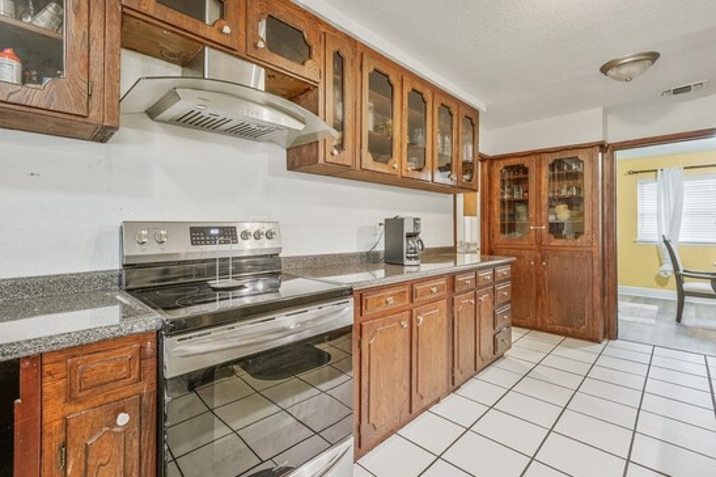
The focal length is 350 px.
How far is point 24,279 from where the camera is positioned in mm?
1275

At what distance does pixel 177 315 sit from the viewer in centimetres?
104

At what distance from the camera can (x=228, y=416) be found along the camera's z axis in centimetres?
115

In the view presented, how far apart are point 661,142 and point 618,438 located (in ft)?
9.67

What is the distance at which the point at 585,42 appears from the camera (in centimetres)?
235

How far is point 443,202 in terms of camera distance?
355cm

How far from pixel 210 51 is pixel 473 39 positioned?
5.51 ft

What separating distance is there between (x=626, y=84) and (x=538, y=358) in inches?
97.9

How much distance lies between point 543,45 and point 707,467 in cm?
253

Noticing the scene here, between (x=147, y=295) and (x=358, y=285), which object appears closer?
(x=147, y=295)

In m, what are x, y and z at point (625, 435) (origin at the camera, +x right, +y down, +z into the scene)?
(1.49, 1.10, 2.02)

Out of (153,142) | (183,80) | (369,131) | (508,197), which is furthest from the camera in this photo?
(508,197)

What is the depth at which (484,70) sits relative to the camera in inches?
107

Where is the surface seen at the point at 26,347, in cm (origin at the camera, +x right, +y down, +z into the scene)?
(-78, 26, 80)

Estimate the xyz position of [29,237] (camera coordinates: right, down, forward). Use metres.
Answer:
(-1.26, 0.00, 1.30)

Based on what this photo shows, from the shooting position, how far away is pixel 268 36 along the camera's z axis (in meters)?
1.70

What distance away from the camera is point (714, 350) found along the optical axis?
11.1ft

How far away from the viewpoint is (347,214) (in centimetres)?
253

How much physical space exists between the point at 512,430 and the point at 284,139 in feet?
6.95

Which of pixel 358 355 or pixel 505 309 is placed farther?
pixel 505 309

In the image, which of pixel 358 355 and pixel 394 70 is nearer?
pixel 358 355

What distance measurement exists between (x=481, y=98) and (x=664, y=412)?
9.01 ft

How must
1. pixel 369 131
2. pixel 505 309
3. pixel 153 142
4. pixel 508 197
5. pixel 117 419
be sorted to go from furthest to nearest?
pixel 508 197, pixel 505 309, pixel 369 131, pixel 153 142, pixel 117 419
